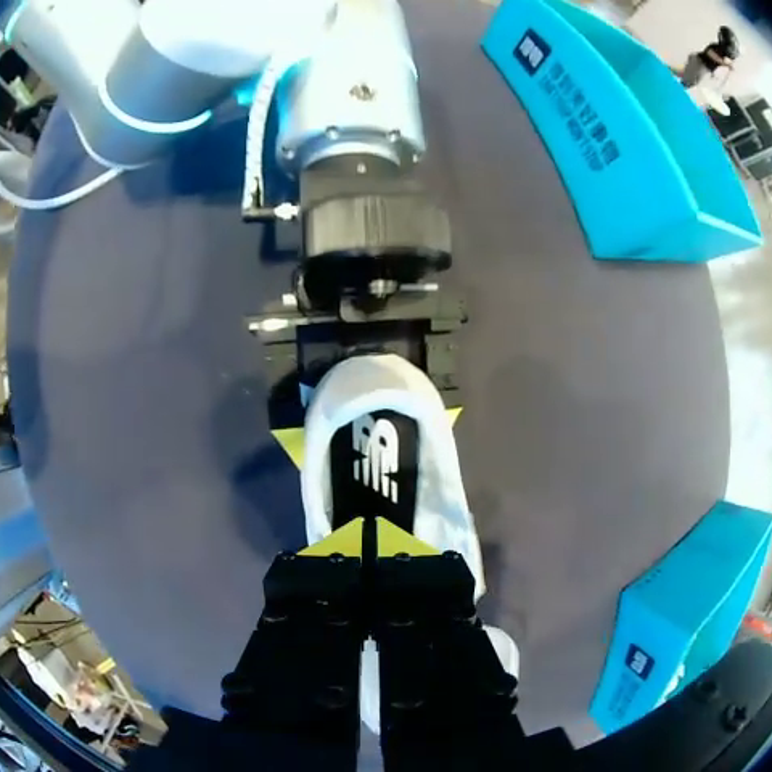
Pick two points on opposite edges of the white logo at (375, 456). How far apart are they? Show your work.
Physical size ≈ 4.6 cm
Edges: (375, 422), (375, 491)
Apparent size = 491 - 422 = 69 px
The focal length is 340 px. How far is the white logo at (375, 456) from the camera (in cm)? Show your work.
Depth = focal length · physical size / apparent size = 340 · 4.6 / 69 = 22.7 cm
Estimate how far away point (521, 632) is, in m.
0.278
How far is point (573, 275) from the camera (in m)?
0.273
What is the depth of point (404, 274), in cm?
15.3
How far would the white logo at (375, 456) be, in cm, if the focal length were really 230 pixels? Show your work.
Depth = focal length · physical size / apparent size = 230 · 4.6 / 69 = 15.3 cm
